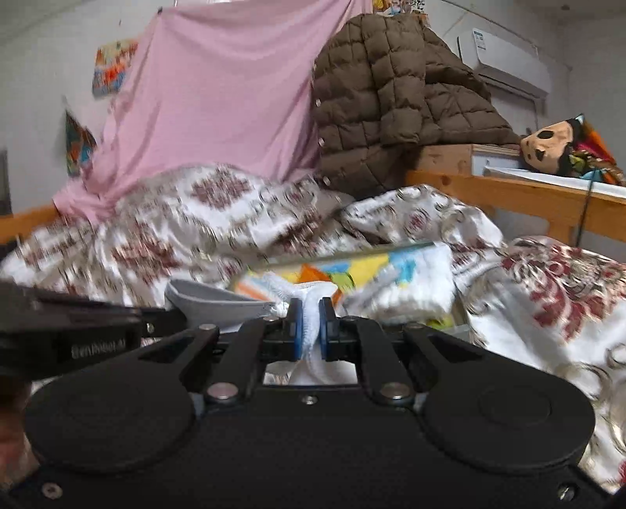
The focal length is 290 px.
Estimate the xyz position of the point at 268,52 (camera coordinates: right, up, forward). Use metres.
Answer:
(-0.208, 0.860, 1.002)

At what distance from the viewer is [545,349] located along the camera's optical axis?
23.2 cm

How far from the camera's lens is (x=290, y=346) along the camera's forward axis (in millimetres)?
96

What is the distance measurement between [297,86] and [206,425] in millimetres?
1249

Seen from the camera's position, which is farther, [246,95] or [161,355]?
[246,95]

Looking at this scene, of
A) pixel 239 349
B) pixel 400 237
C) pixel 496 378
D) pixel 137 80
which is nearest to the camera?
pixel 496 378

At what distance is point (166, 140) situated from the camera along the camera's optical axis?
3.134 feet

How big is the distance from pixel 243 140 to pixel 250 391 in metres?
1.119

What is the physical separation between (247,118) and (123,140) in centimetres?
50.5

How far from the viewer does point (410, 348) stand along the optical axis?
0.086 metres

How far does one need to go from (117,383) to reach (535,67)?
9.082ft

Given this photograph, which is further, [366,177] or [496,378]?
[366,177]

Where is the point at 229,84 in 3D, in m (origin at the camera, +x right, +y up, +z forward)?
(-0.350, 0.691, 0.986)

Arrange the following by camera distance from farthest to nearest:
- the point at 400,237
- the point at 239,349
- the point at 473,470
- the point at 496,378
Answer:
the point at 400,237 > the point at 239,349 > the point at 496,378 > the point at 473,470

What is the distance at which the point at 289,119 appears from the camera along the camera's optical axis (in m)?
1.078

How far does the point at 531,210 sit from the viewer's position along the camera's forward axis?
401 mm

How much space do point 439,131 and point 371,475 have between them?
855 millimetres

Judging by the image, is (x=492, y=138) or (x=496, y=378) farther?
(x=492, y=138)

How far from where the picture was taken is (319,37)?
1036 mm

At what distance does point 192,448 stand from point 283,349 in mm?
55

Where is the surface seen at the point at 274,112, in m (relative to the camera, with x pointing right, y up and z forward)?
(-0.173, 0.575, 1.052)

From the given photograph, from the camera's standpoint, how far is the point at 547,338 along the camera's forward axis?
9.26 inches

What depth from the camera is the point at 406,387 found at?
6.1cm
